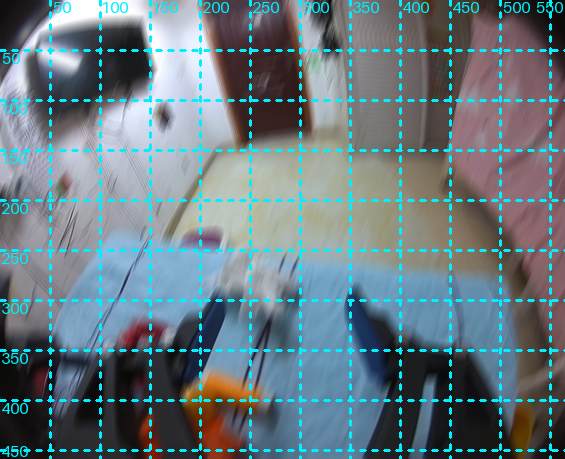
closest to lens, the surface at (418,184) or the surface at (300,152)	surface at (418,184)
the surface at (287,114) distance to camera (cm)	215
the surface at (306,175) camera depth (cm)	173
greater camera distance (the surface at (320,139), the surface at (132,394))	surface at (320,139)
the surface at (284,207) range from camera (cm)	149
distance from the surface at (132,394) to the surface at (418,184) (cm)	187
